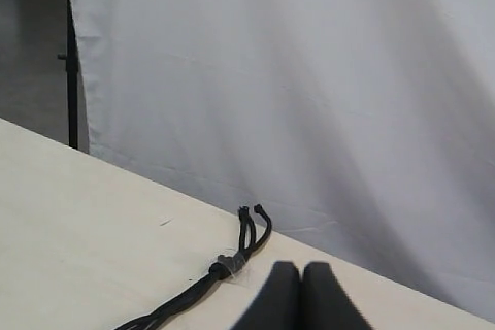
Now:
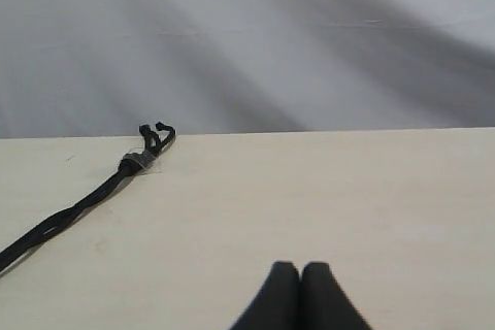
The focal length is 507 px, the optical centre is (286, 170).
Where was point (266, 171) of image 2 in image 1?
out of view
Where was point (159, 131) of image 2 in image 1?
[257, 220]
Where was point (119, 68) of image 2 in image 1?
[235, 108]
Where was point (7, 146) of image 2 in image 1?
[111, 178]
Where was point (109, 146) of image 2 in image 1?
[206, 222]
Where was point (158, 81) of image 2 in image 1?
[267, 135]
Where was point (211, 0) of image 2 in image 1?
[351, 86]
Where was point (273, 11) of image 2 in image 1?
[409, 120]
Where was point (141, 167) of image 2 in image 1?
[230, 274]
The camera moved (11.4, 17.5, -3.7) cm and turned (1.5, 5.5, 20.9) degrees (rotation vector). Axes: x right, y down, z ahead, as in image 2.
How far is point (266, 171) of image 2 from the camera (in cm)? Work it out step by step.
In image 1: out of view, so can't triangulate
Depth: about 63.1 cm
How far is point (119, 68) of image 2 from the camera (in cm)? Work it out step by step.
In image 1: (235, 108)
Lens distortion: small
With the camera's turn undone = (235, 108) rotated by (-1.5, -5.5, -20.9) degrees = (170, 152)
Shift in y = 152 - 68 = 84 px
Pixels from centre = 152 - 170 = -18 px
Depth = (focal length * move down - pixels from centre * move ahead) / shift = (507 * 17.5 - (-18) * (-3.7)) / 84 = (8872.5 - 66.6) / 84 = 8805.9 / 84 = 104.8 cm
